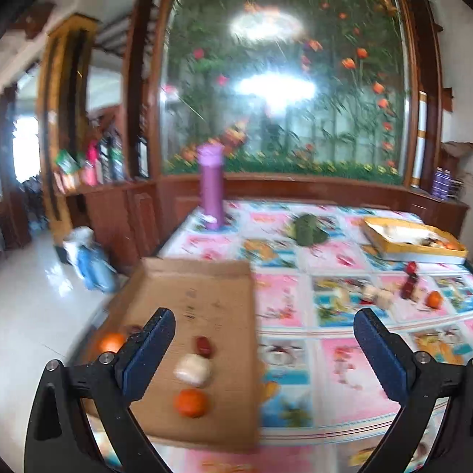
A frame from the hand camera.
Considering only the image's vertical axis, to reach the cardboard tray at <210, 296>, which way does the purple flask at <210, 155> need to move?
Down
Is the purple flask less than 0.09 m wide from edge to edge?
Yes
